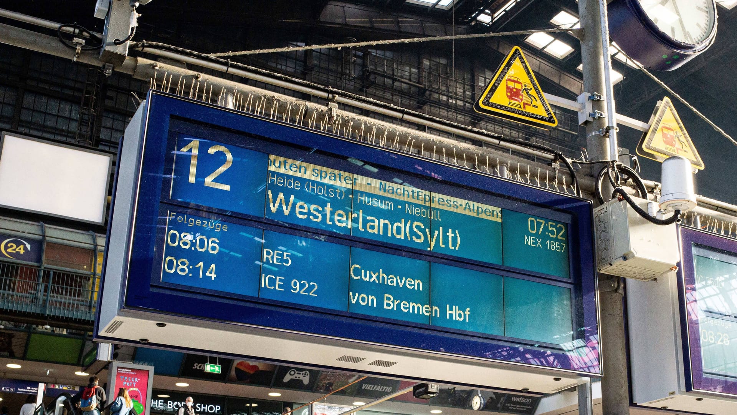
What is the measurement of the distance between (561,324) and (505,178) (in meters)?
1.32

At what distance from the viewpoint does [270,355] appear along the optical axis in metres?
5.51

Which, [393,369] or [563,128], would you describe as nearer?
[393,369]

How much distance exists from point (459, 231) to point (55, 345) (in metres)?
10.8

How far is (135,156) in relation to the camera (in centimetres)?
505

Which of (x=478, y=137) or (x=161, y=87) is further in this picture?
(x=478, y=137)

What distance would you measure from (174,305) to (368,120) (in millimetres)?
2682

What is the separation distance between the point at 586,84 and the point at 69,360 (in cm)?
1121

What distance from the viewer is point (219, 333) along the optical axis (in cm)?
498

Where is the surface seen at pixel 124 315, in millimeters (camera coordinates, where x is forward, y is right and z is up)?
(4629, -1490, -660)

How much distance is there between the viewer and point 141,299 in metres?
4.65

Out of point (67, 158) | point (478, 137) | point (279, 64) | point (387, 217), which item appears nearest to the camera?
point (387, 217)

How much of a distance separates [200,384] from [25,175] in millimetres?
5434

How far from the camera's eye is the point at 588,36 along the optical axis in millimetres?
7734

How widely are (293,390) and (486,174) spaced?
443 inches

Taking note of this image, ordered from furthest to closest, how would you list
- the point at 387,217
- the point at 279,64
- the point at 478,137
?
the point at 279,64 → the point at 478,137 → the point at 387,217

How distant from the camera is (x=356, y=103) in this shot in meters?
6.66

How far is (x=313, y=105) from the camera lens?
6500 mm

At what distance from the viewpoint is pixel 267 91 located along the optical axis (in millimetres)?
6438

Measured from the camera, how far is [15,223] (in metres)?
14.6

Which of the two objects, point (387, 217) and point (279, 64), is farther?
point (279, 64)

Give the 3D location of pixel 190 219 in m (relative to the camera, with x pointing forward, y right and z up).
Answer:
(5.02, -1.18, -0.08)

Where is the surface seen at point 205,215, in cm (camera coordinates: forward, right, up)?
(509, -109, -5)
